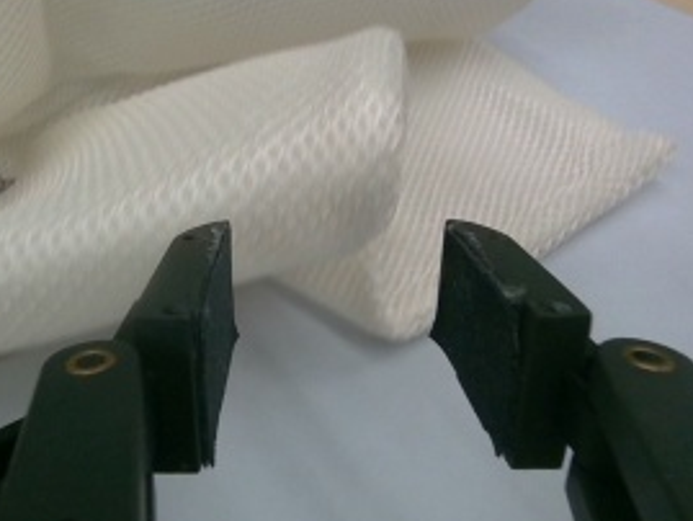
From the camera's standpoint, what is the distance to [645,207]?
0.746 ft

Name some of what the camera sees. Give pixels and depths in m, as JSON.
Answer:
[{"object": "pillowcase", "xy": [148, 199], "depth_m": 0.134}]

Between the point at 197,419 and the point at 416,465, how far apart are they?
11.7cm

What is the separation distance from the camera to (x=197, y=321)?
7.1cm

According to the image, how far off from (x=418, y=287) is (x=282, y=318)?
51 millimetres

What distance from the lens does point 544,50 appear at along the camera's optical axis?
291mm

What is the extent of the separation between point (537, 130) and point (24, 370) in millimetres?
226

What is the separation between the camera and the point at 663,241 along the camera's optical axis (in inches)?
8.59

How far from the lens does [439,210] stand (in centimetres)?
22.6

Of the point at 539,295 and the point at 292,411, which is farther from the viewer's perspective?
the point at 292,411

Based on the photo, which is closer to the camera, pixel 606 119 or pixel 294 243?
pixel 294 243

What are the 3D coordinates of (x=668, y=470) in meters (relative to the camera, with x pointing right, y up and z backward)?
(0.030, -0.019, -0.054)

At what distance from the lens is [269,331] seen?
0.660 ft

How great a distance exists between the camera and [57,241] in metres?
0.132

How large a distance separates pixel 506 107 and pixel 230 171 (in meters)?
0.169

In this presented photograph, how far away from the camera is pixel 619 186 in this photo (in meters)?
0.229

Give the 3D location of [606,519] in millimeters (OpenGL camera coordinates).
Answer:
(29, -29, -66)

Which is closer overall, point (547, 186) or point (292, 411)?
point (292, 411)
